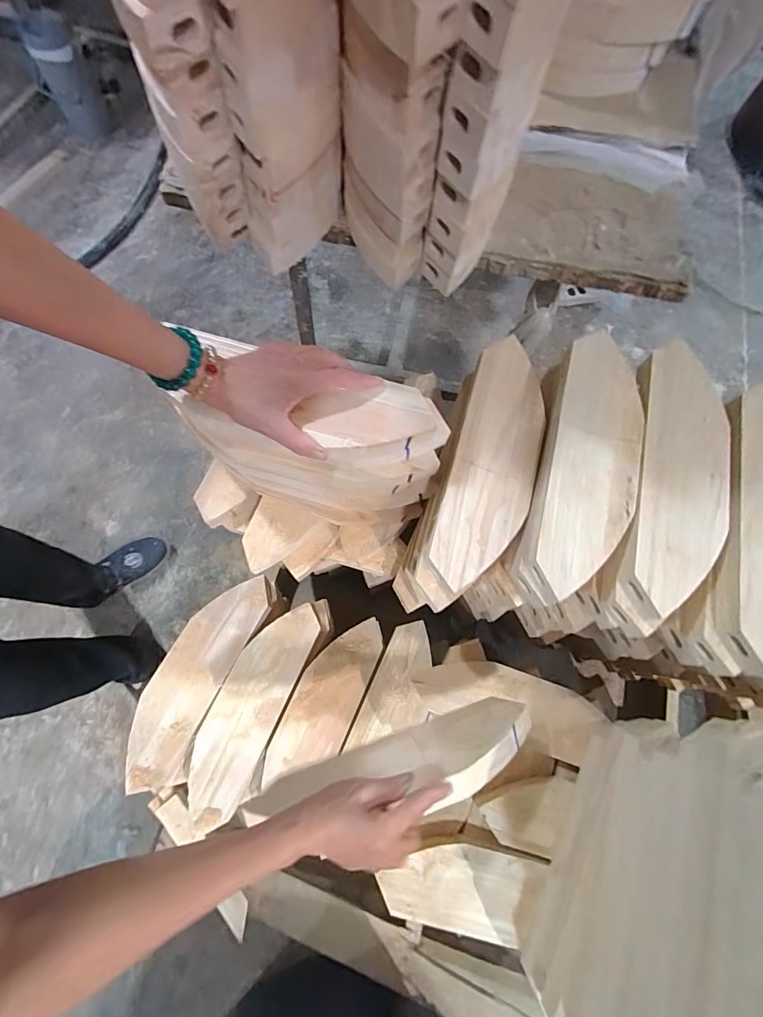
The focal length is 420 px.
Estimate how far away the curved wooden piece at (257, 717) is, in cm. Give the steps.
Edges: (307, 603), (193, 830)
Actual size ≈ 37.2 cm
Size in pixels = √((307 − 193)² + (830 − 603)²) = 254 px
Distance from the camera = focal length × actual size ÷ size in pixels = 420 × 37.2 ÷ 254 = 61.5 cm
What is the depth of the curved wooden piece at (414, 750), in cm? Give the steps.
Edges: (245, 823), (529, 713)
Actual size ≈ 33.8 cm
Size in pixels = √((529 − 245)² + (823 − 713)²) = 305 px
Distance from the camera = focal length × actual size ÷ size in pixels = 420 × 33.8 ÷ 305 = 46.5 cm
